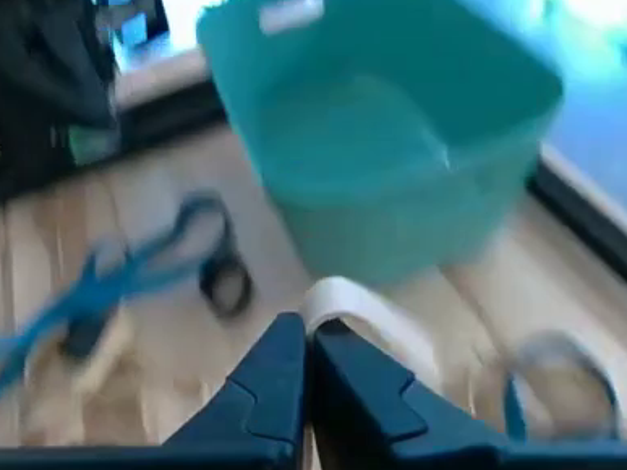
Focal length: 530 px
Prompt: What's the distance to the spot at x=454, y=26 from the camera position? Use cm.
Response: 40.2 cm

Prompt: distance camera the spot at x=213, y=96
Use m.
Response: 0.532 m

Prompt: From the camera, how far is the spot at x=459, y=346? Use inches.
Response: 13.5 in

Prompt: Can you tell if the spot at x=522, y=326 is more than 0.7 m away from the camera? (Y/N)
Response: N

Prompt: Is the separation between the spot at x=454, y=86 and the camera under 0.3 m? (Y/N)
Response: N

